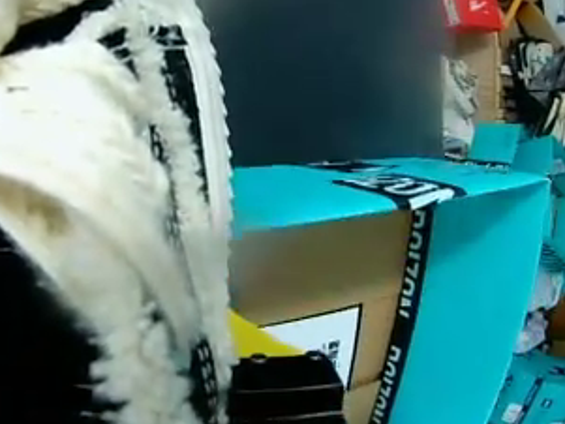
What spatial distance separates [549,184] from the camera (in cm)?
26.4

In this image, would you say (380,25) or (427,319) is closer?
(380,25)

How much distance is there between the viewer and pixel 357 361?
0.416 meters

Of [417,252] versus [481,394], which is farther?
[417,252]

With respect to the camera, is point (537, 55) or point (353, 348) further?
point (537, 55)

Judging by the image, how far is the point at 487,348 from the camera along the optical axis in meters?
0.317

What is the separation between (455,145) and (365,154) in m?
1.161

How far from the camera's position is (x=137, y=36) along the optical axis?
68 mm

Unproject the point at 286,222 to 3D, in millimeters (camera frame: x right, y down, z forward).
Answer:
(2, 4, 159)

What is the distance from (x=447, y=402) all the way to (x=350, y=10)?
399mm

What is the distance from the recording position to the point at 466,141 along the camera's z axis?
1.363 meters

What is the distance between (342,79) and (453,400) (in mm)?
335

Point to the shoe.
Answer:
(45, 218)

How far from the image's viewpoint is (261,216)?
16.6 cm

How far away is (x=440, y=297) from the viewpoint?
36.8 cm

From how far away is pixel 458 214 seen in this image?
0.348m

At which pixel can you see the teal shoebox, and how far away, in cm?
(438, 295), 37.1 cm

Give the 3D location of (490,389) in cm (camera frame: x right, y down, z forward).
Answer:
(20.3, 16.8, 31.0)

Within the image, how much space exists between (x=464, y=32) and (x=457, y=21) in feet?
0.431
